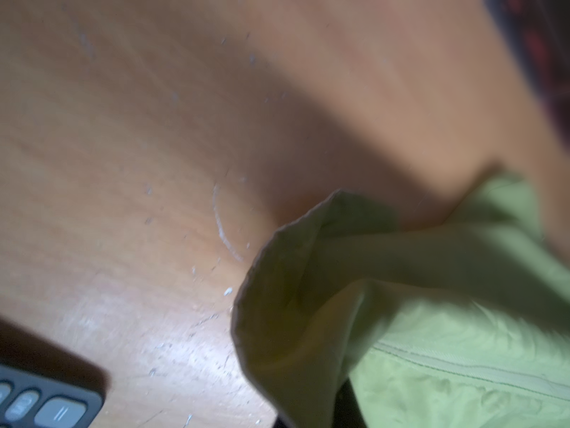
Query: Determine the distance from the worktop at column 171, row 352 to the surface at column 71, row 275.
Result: 87 millimetres.
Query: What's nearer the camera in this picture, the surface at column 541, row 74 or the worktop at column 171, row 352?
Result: The worktop at column 171, row 352.
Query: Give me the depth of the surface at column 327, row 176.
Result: 245 millimetres.
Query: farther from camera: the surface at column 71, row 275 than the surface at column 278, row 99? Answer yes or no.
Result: No.
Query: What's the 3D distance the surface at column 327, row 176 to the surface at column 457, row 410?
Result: 262 millimetres.
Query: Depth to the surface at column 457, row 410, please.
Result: 221 millimetres.
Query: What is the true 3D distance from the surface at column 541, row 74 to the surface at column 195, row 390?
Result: 651 millimetres.
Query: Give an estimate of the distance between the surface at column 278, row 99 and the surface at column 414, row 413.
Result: 321 millimetres.
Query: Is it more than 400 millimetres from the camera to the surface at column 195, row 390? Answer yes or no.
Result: No.
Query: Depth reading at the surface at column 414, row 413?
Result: 226 millimetres.
